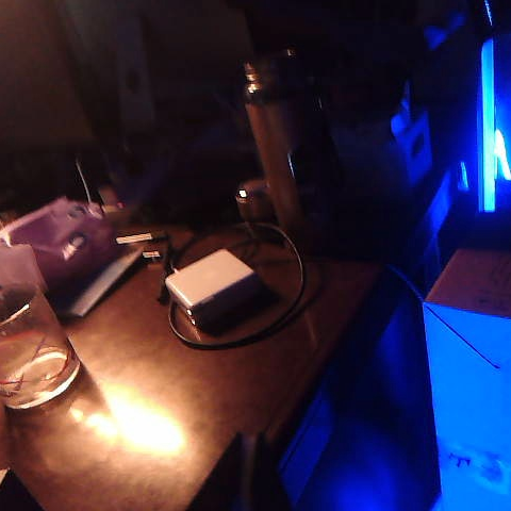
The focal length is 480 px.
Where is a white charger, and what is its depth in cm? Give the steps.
Location: (215, 284)
Edge pixels: (180, 306), (245, 264)
Span in pixels = sqrt((245 - 180)**2 + (306 - 264)**2) = 77 px
Real span ~ 8.2 cm
Depth = focal length * real span / span in pixels = 480 * 8.2 / 77 = 51.1 cm
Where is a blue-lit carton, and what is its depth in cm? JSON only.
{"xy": [504, 311], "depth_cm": 36.6}
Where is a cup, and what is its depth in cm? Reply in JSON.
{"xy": [9, 332], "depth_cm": 41.3}
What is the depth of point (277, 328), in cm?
46.1
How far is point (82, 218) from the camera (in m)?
0.645
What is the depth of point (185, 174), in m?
0.846
